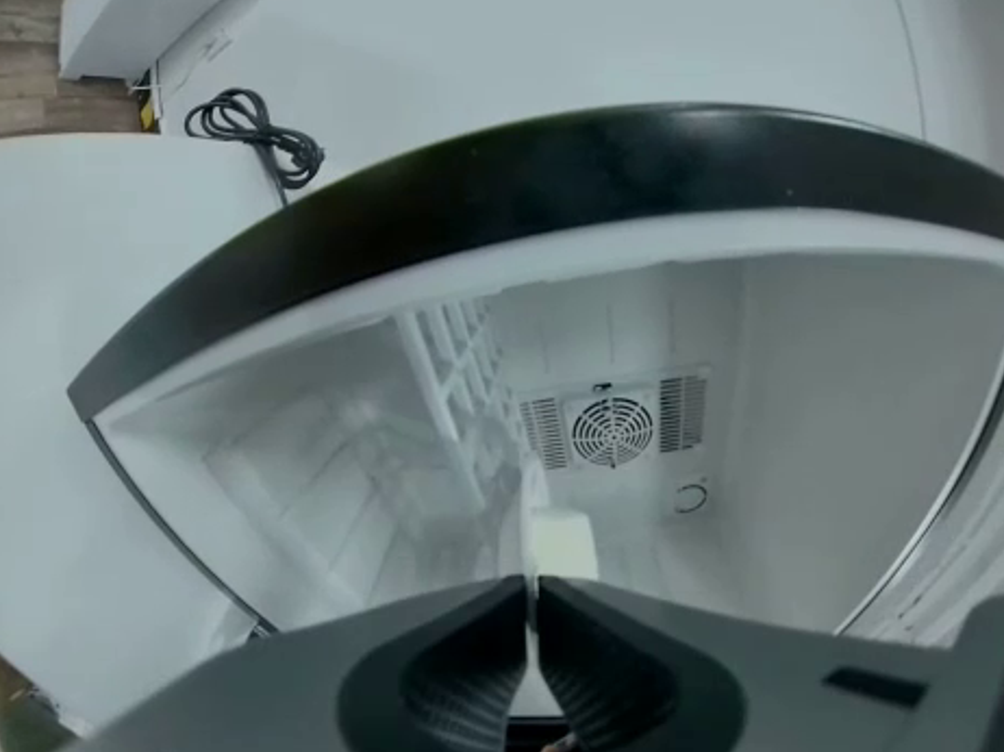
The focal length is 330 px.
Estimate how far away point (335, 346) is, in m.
0.27
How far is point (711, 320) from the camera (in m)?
0.26
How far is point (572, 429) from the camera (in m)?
0.32
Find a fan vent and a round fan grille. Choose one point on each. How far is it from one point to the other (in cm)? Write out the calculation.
Fan vent: pixel (540, 416), depth ≈ 31.9 cm
Round fan grille: pixel (611, 431), depth ≈ 31.3 cm
Gap across the image ≈ 7.1 cm
Depth gap = 31.9 − 31.3 = 0.6 cm
Straight-line distance = √(gap across the image² + depth gap²) = √(7.1² + 0.6²) = 7.1 cm
